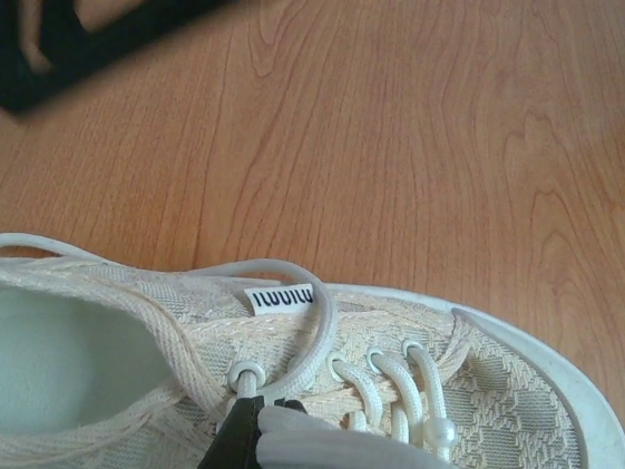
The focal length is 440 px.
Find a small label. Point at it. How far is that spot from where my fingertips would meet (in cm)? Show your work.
Where the fingertips would meet: pixel (269, 426), depth ≈ 9.5 cm
Small label: pixel (282, 300), depth ≈ 12.9 cm
Ahead = object depth - fingertip depth = 12.9 - 9.5 = 3.4 cm
Right of the fingertips ≈ 0.4 cm
Down from the fingertips ≈ -2.5 cm
Distance = √(ahead² + right² + down²) = √(3.4² + 0.4² + (-2.5)²) = 4.2 cm
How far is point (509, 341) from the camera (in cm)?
15.3
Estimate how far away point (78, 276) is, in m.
0.118
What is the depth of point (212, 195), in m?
0.207
